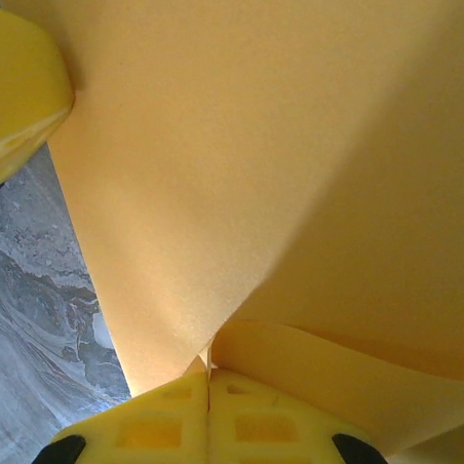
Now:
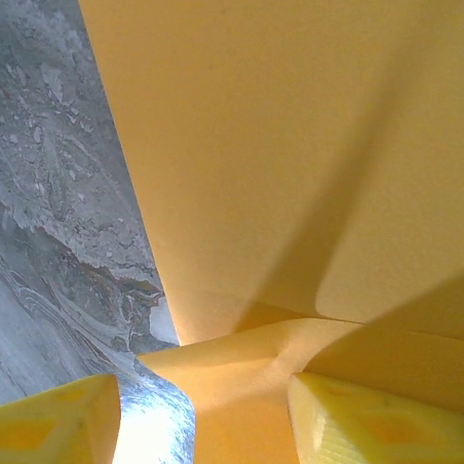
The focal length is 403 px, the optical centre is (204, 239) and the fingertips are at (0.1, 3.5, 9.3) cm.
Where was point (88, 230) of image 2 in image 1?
[27, 239]
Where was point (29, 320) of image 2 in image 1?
out of view
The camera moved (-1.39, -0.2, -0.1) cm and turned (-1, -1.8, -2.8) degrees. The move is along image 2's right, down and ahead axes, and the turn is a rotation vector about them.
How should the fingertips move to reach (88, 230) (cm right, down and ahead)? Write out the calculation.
Match in image 1: (27, 239)
Lens distortion: small
Without the rotation = (27, 239) rotated by (1, 1.8, 2.8) degrees = (42, 224)
Shift in x = 42 - 88 = -46 px
Pixels from centre = 42 - 204 = -162 px
Depth = (focal length · move right - pixels from centre · move ahead) / shift = (403 · (-1.39) - (-162) · (-0.1)) / (-46) = (-560.17 - 16.2) / (-46) = -576.37 / (-46) = 12.5 cm
Right of the camera = (x - centre x) · depth / focal length = (88 - 204) · 12.5 / 403 = -3.6 cm
Down from the camera = (y - centre y) · depth / focal length = (230 - 239) · 12.5 / 403 = -0.3 cm
Offset = (right, down, depth) - fingertips = (-3.6, -0.3, 12.5) - (0.1, 3.5, 9.3) = (-3.7, -3.8, 3.2) cm
If I closed now, would that point be between the fingertips? no
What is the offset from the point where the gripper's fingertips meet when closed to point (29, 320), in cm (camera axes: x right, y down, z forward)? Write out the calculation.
Match in image 1: out of view, so can't triangulate
Estimated depth ≈ 18.7 cm
Right of the camera = (x - centre x) · depth / focal length = (29 - 204) · 18.7 / 403 = -8.1 cm
Down from the camera = (y - centre y) · depth / focal length = (320 - 239) · 18.7 / 403 = 3.8 cm
Offset = (right, down, depth) - fingertips = (-8.1, 3.8, 18.7) - (0.1, 3.5, 9.3) = (-8.2, 0.3, 9.4) cm
If I closed now, would that point be between the fingertips? no
